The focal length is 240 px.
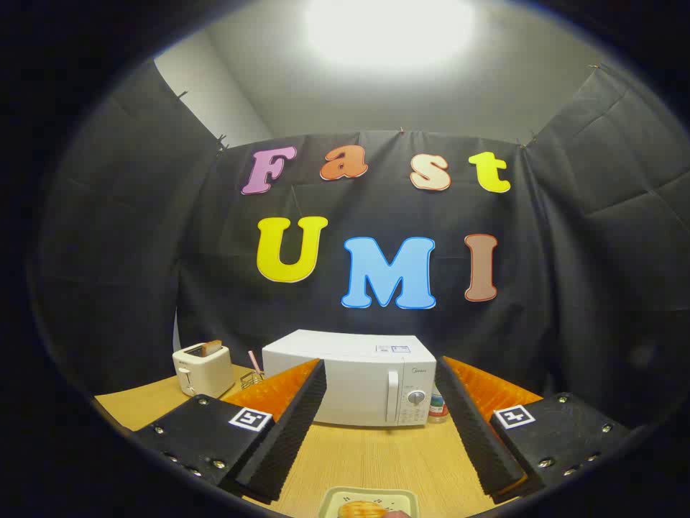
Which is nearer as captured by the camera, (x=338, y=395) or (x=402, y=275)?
(x=338, y=395)

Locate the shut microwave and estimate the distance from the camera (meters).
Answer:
(352, 378), 0.442 meters

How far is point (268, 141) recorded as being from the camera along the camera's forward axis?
114.6 centimetres

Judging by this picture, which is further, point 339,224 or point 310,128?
point 310,128

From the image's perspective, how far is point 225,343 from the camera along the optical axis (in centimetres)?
88.9

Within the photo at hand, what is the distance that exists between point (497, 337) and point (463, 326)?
6.29 inches

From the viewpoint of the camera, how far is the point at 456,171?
2.941 ft

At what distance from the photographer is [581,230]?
0.529m

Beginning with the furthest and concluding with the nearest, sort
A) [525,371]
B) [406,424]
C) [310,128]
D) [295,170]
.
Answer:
[310,128], [295,170], [525,371], [406,424]

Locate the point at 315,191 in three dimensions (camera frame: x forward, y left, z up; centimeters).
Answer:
(100.6, 13.7, 34.0)

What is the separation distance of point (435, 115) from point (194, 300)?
7.913 feet

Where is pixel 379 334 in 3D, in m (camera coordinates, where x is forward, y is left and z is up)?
(0.808, -0.120, -0.313)

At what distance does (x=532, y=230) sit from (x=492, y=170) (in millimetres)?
370

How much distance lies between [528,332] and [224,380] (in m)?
1.115

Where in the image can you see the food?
(364, 509)

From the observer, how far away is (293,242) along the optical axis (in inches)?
37.50

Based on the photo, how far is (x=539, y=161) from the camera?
28.92 inches

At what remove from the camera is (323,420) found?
0.443 meters

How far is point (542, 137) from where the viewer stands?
0.692 m
